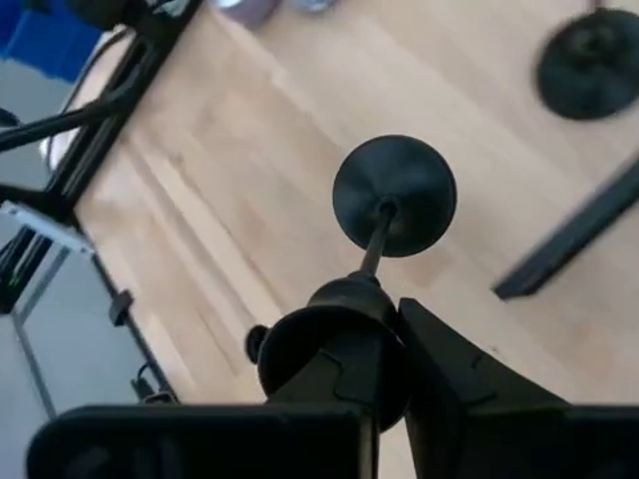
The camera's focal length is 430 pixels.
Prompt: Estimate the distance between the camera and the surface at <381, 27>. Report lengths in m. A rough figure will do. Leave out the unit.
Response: 0.34

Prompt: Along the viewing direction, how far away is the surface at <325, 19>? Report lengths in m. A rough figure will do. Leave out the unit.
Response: 0.38

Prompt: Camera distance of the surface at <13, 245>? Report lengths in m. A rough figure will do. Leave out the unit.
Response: 0.89

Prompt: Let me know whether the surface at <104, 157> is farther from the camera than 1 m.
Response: no

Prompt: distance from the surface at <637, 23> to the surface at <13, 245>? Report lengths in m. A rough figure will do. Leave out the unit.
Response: 1.03

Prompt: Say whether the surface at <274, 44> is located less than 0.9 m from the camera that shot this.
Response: yes

